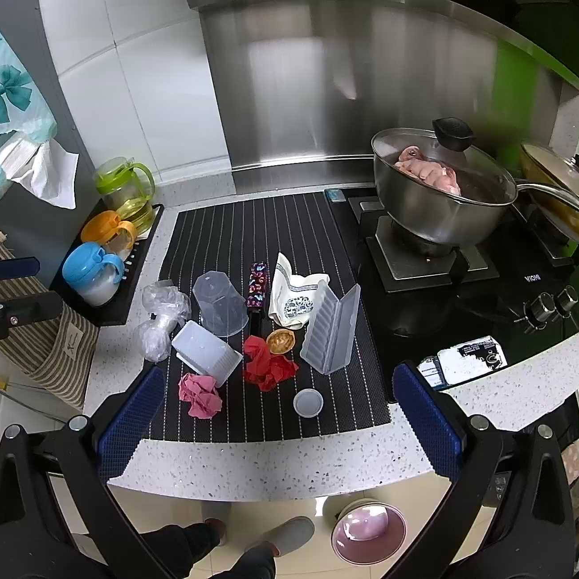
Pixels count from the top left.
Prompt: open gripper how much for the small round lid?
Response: 3.5 centimeters

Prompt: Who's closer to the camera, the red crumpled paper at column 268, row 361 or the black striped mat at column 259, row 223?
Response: the red crumpled paper

